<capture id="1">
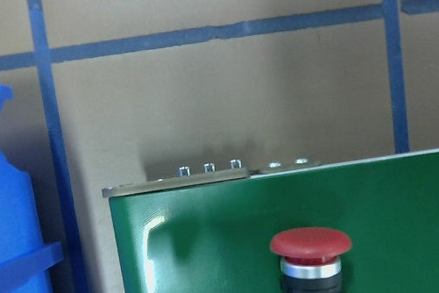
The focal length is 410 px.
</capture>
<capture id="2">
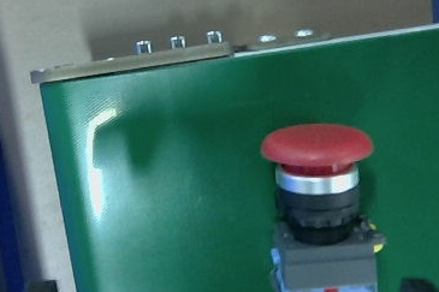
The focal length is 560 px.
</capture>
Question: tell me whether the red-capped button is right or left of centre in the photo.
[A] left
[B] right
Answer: [B]

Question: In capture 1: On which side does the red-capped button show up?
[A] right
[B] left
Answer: [A]

